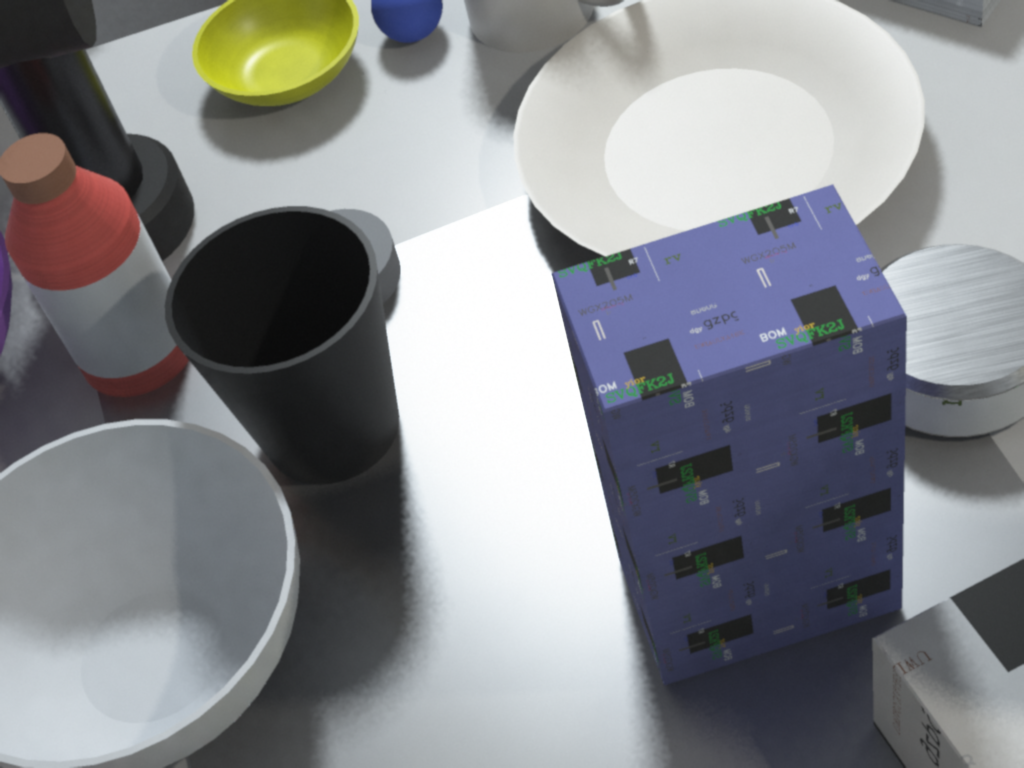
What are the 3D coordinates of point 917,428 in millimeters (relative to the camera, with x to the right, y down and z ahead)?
(172, 19, 712)

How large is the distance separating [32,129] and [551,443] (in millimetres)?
290

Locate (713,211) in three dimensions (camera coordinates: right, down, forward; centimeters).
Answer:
(9.7, -8.3, 81.0)

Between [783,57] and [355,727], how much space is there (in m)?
0.41

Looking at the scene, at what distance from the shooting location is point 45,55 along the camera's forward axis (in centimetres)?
76.1

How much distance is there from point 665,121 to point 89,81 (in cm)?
28.5

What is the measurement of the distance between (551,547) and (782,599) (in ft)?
0.38

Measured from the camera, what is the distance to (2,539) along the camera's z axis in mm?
715

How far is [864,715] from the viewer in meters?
0.64

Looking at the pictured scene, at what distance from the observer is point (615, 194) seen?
828 millimetres

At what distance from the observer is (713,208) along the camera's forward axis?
81.1cm

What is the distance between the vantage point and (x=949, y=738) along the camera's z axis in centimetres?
55.9

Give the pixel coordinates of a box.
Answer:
(746, 428)

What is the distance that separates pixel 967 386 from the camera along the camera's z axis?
2.249 ft

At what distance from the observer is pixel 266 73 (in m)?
0.93

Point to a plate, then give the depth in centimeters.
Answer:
(714, 117), 84.9 centimeters

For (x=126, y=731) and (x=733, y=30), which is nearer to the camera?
(x=126, y=731)

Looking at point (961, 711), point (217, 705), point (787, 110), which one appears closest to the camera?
point (961, 711)

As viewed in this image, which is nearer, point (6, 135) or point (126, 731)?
point (126, 731)
